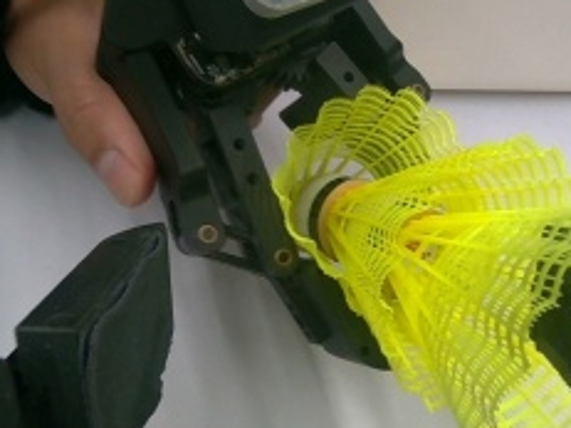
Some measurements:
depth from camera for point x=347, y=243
14.5 cm
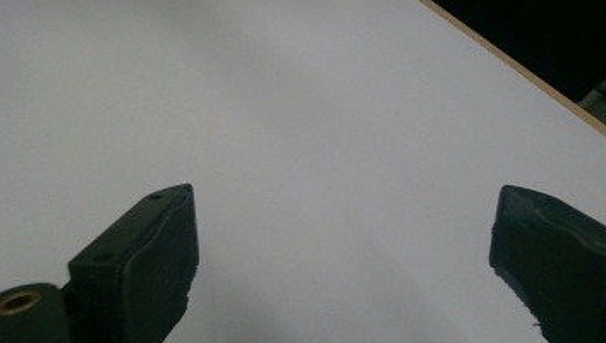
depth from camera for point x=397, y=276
16.4 cm
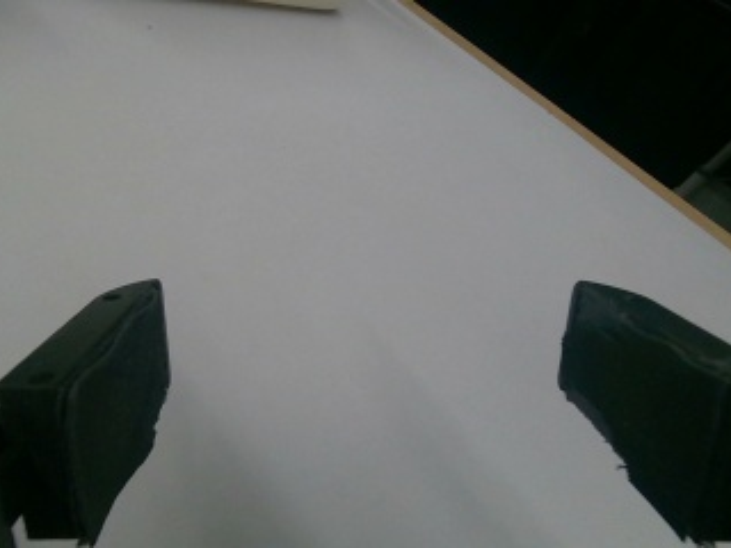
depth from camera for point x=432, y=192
27.0 cm
